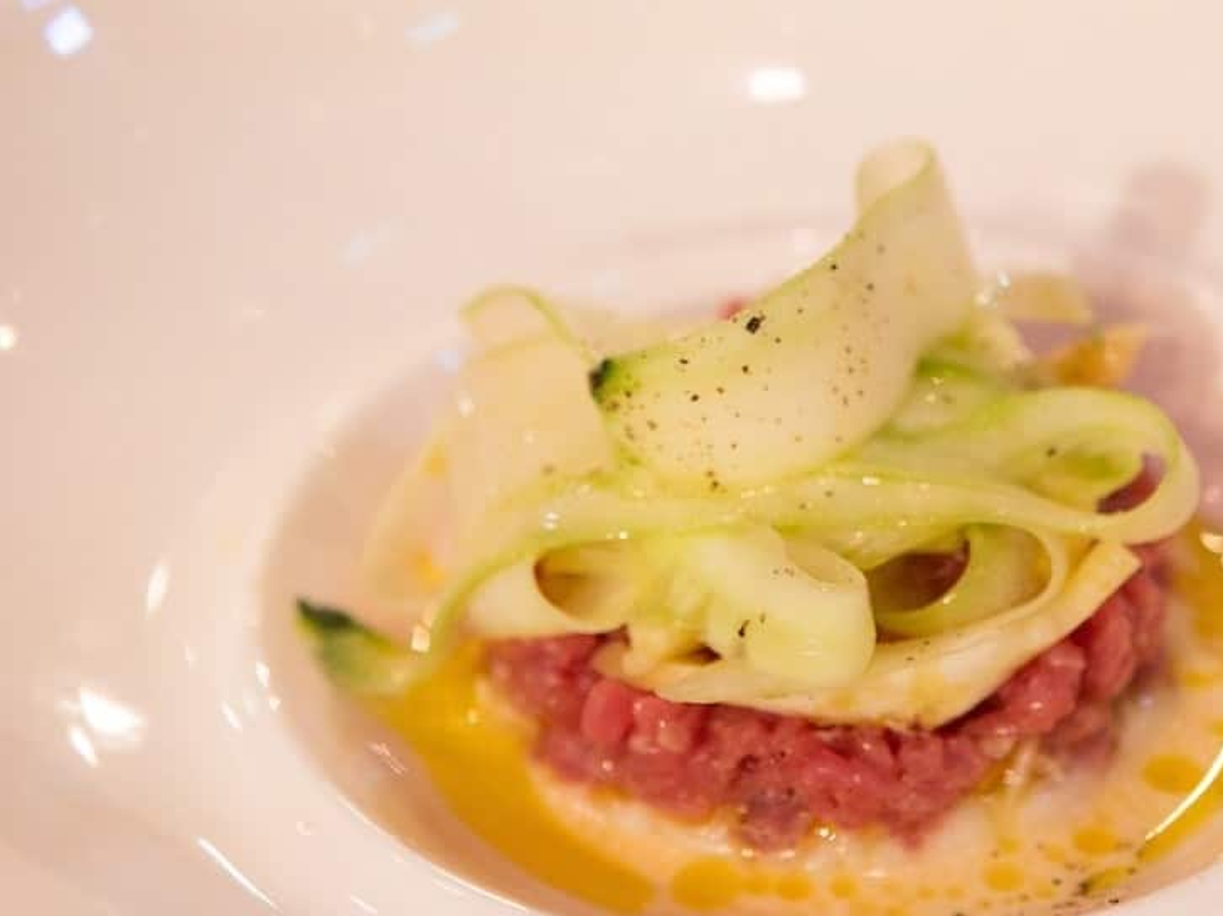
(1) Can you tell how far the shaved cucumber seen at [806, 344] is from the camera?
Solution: 27.8cm.
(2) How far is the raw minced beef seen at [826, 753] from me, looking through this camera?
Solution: 29.1cm.
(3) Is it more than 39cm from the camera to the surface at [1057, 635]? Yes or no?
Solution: No.
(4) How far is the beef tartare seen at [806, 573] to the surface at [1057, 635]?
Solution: 3.1cm.
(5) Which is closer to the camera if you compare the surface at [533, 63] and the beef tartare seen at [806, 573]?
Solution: The beef tartare seen at [806, 573].
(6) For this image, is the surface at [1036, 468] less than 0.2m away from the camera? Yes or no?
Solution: No.
